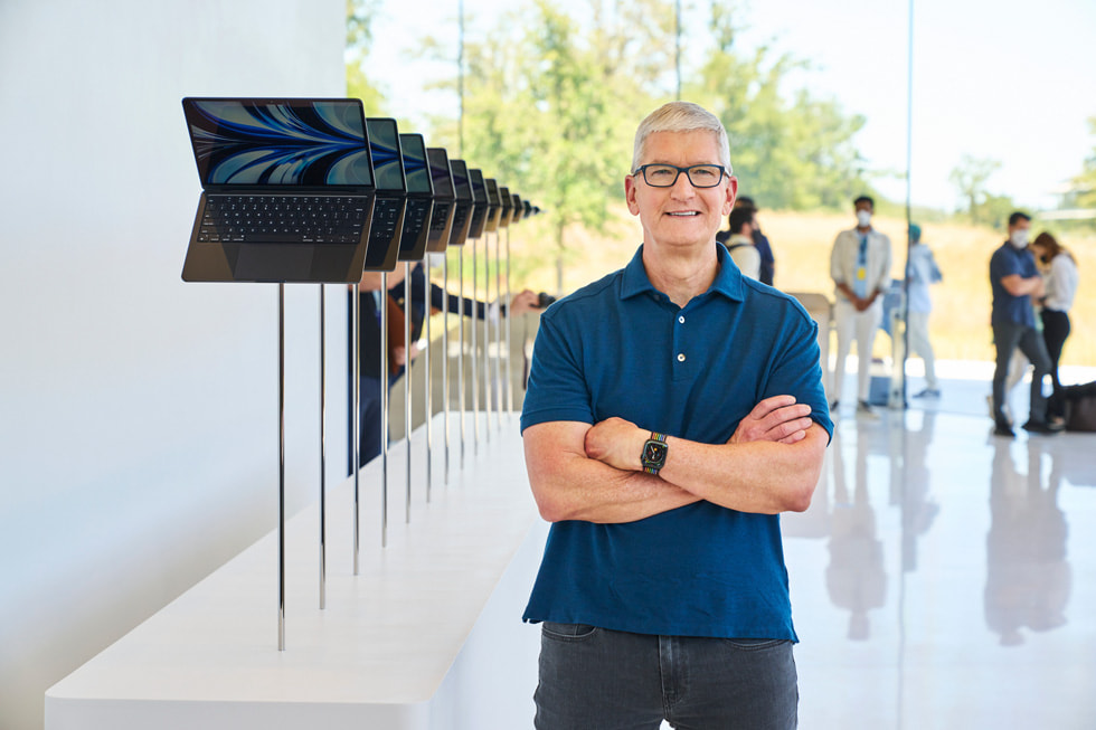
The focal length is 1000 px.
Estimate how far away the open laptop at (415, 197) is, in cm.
248.4
